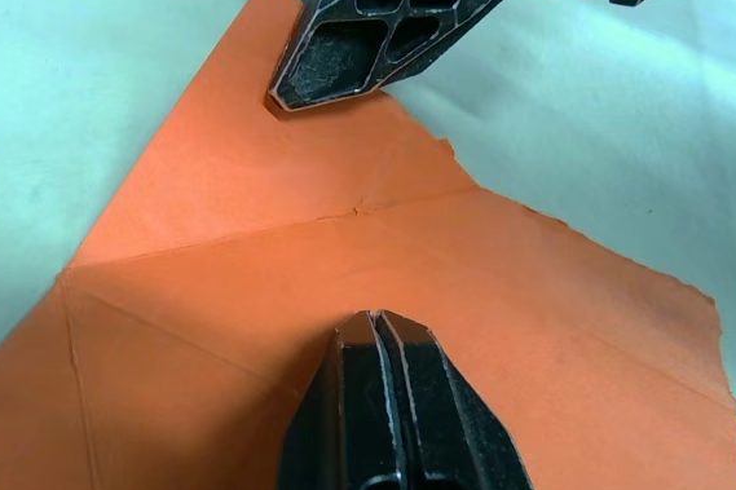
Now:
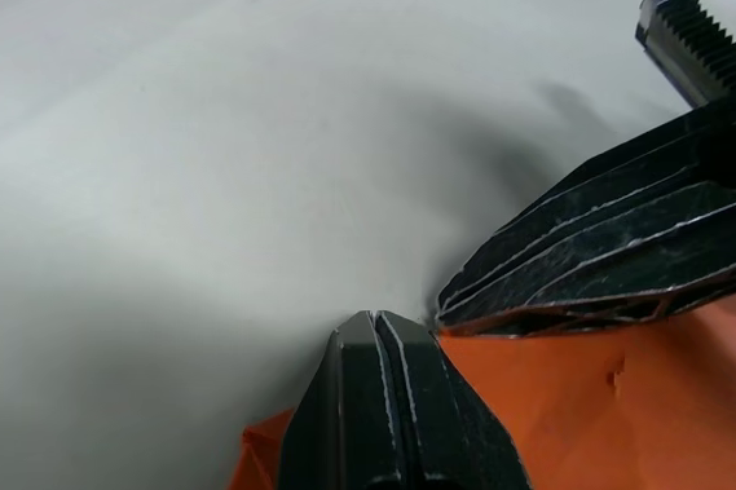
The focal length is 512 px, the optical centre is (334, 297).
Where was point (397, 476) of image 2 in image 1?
on the gripper
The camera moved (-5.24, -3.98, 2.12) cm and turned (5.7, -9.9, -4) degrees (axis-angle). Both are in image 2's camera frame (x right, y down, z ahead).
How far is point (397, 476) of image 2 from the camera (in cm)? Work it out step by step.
Match in image 1: it moves with the camera, so can't triangulate
Estimated depth ≈ 5.8 cm
